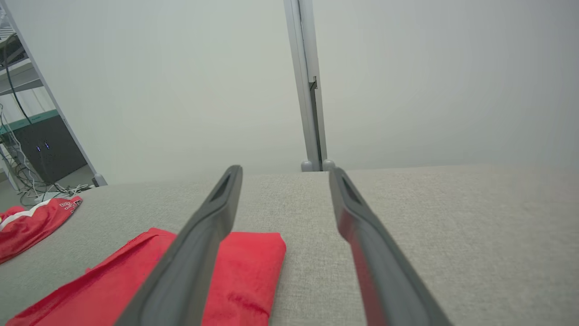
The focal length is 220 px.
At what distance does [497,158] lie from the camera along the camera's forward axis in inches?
23.19

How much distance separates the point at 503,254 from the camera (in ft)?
0.675

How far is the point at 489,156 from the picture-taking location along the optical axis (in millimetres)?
592

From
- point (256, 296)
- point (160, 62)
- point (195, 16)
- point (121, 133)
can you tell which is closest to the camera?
point (256, 296)

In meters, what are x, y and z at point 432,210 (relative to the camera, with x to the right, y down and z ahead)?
(0.183, 0.063, 0.276)

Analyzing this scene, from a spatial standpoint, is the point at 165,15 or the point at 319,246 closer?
the point at 319,246

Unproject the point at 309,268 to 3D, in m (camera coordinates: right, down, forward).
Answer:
(0.022, 0.111, 0.228)

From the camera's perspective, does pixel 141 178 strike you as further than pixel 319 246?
Yes

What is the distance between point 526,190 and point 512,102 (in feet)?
1.240

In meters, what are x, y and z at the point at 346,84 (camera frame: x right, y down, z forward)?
(0.157, -0.206, 0.595)

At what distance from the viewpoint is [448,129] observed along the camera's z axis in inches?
23.08

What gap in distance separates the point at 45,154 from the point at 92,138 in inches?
49.83

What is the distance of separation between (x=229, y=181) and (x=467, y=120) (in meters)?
0.693

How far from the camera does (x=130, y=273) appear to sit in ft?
0.709

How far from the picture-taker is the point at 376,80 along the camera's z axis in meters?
0.573

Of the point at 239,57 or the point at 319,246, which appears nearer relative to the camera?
the point at 319,246

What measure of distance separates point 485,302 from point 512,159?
0.620 m

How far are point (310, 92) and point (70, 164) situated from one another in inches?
86.75

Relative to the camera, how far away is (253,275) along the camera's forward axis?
0.639ft

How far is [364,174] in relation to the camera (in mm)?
394

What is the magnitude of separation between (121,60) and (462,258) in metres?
0.970

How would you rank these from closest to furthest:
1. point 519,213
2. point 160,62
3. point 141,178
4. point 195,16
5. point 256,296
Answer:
point 256,296 → point 519,213 → point 195,16 → point 160,62 → point 141,178

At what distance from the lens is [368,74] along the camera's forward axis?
1.871 ft
